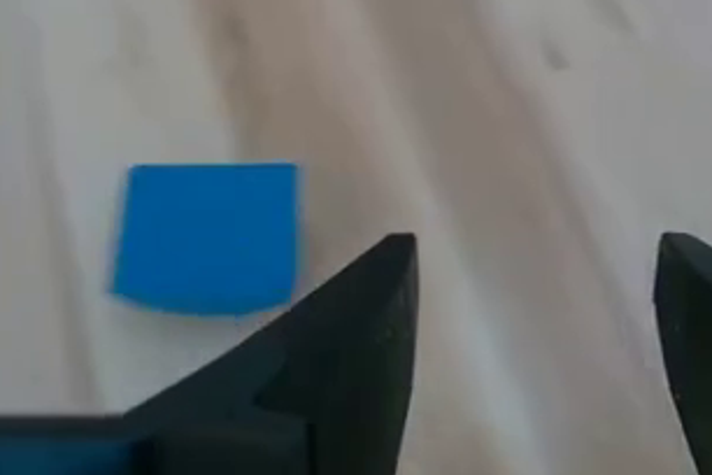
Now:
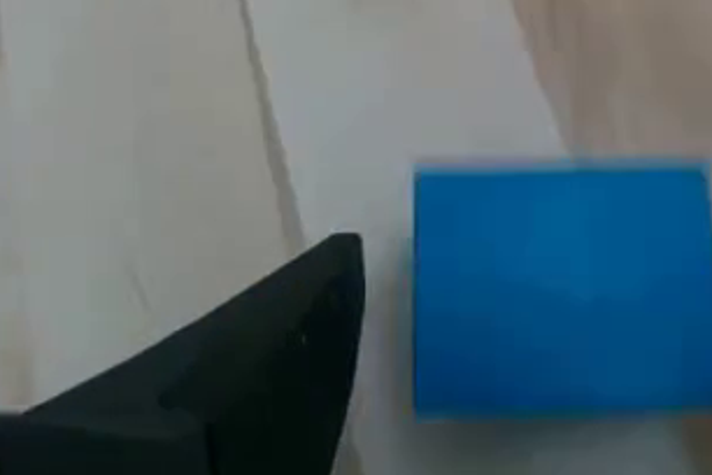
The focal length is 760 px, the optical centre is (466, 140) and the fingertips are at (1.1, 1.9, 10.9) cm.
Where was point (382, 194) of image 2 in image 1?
[111, 183]
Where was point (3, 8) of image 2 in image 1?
out of view
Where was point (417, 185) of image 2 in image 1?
[132, 176]
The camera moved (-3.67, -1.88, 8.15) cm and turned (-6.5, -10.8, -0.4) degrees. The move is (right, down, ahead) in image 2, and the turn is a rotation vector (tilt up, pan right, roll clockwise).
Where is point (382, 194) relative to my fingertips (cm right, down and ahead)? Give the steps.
In image 1: (111, 183)
Lens distortion: small
Corrected for the turn = (111, 183) rotated by (6.5, 10.8, 0.4) degrees = (273, 95)
Disparity in x = 273 - 382 = -109 px
Pixels from centre = 273 - 466 = -193 px
Depth = (focal length · move right - pixels from centre · move ahead) / disparity = (760 · (-3.67) - (-193) · 8.15) / (-109) = (-2789.2 - (-1572.95)) / (-109) = -1216.25 / (-109) = 11.2 cm
Right of the camera = (x - centre x) · depth / focal length = (382 - 466) · 11.2 / 760 = -1.2 cm
Down from the camera = (y - centre y) · depth / focal length = (194 - 140) · 11.2 / 760 = 0.8 cm
Offset = (right, down, depth) - fingertips = (-1.2, 0.8, 11.2) - (1.1, 1.9, 10.9) = (-2.3, -1.1, 0.3) cm
Between the fingers? maybe
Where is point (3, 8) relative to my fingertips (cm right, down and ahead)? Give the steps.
In image 1: out of view, so can't triangulate
Estimated depth ≈ 13.6 cm
Right of the camera = (x - centre x) · depth / focal length = (3 - 466) · 13.6 / 760 = -8.3 cm
Down from the camera = (y - centre y) · depth / focal length = (8 - 140) · 13.6 / 760 = -2.4 cm
Offset = (right, down, depth) - fingertips = (-8.3, -2.4, 13.6) - (1.1, 1.9, 10.9) = (-9.4, -4.3, 2.7) cm
Between the fingers? no
